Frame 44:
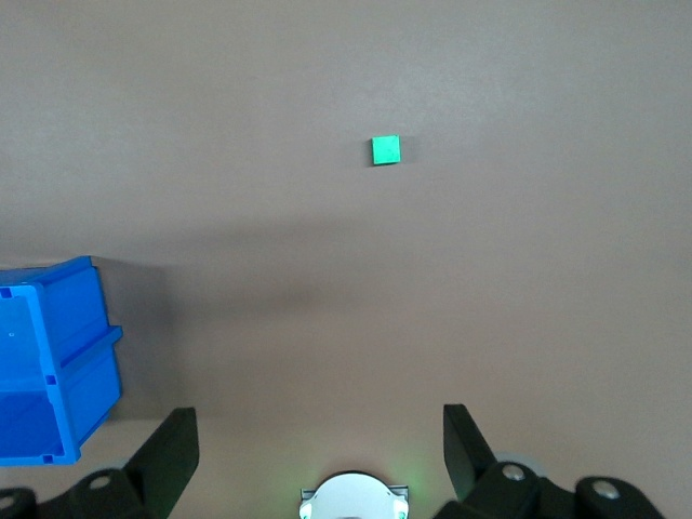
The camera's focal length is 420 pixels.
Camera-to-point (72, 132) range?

58.6 cm

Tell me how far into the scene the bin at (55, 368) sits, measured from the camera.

51.6 cm

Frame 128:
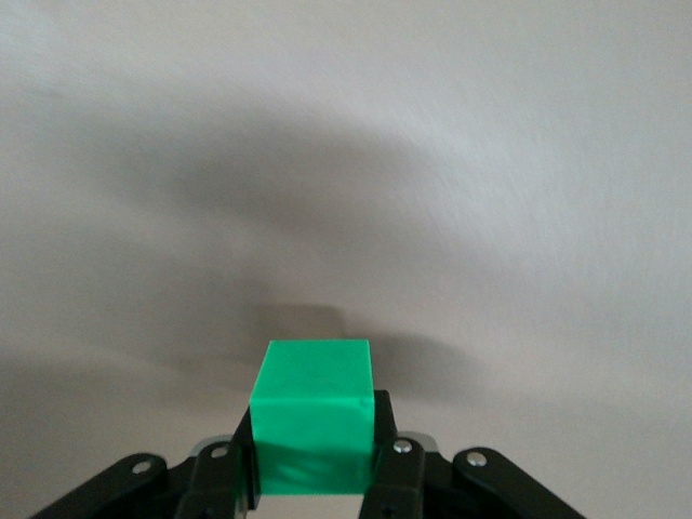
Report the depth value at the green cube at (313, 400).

11.9 cm

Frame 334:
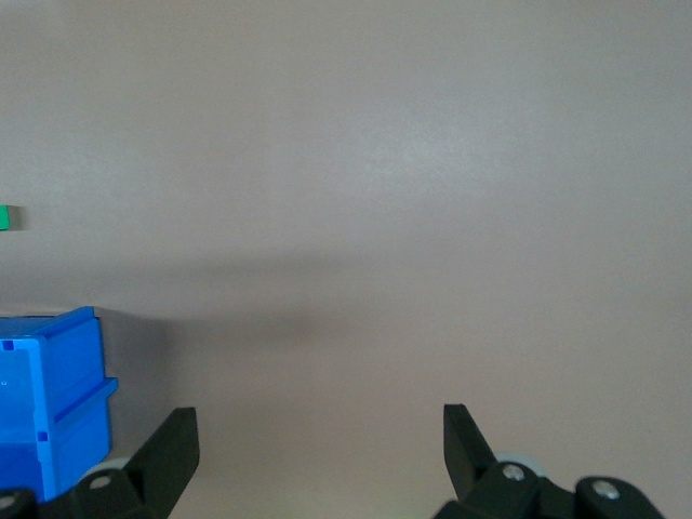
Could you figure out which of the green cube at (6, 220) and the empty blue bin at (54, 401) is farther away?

the green cube

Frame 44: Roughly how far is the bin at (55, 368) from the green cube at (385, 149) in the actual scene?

50.1 cm

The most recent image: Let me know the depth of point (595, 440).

64.9 cm

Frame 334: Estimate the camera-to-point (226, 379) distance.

65.0 cm

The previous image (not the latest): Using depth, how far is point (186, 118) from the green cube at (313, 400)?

11.9 cm

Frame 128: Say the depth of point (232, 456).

11.4 cm

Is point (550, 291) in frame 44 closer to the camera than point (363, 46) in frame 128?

no

